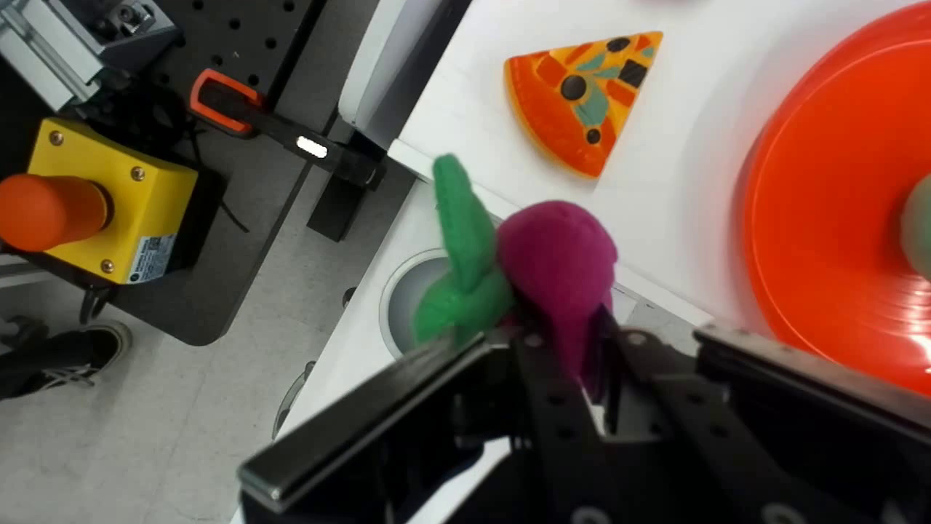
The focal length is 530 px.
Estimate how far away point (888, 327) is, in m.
0.25
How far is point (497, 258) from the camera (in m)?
0.16
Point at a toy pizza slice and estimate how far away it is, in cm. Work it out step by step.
Location: (573, 84)
Endpoints: (517, 56), (631, 108)
Span in the image = sqrt((631 - 517)^2 + (108 - 56)^2) = 125 px
Actual span: about 5.5 cm
Depth = focal length * actual span / span in the image = 530 * 5.5 / 125 = 23.3 cm
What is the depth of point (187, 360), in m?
1.13
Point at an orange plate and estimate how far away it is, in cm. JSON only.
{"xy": [841, 155], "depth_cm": 23.6}
